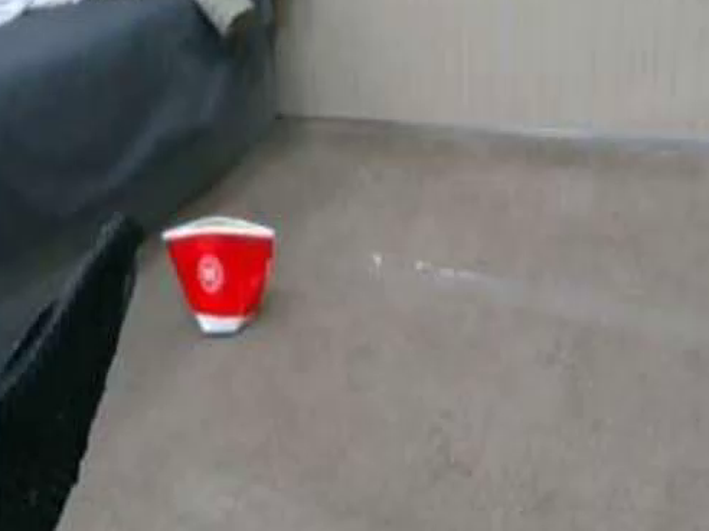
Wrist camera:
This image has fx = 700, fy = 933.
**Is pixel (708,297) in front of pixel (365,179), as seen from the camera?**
Yes.

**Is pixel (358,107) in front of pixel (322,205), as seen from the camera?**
No.

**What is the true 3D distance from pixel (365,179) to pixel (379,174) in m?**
Roughly 0.03 meters.

